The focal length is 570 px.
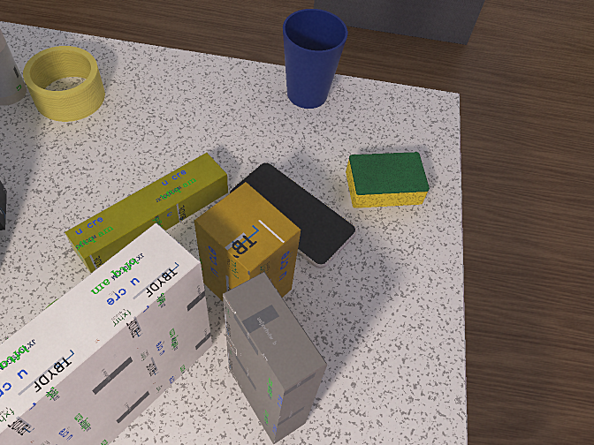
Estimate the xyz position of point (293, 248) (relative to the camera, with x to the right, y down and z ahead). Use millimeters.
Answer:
(-3, 26, 567)

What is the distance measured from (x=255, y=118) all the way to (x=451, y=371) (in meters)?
0.42

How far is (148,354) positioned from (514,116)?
1752 mm

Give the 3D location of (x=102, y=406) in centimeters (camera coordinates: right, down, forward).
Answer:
(-16.4, 15.5, 48.3)

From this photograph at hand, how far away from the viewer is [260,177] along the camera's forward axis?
0.73m

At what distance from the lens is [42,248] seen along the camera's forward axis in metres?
0.66

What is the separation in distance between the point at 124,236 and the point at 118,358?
21.5 centimetres

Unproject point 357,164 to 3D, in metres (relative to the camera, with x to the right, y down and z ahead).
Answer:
(0.076, -0.073, 0.718)

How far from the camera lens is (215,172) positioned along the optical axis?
68.9 centimetres

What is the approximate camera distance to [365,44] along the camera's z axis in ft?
6.80

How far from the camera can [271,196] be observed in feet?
2.35

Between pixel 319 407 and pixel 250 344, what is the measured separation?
188mm

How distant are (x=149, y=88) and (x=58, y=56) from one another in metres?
0.12

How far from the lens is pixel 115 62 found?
2.725 feet

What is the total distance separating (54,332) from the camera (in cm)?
41.5

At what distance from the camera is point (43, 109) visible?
29.59 inches

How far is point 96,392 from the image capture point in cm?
45.6
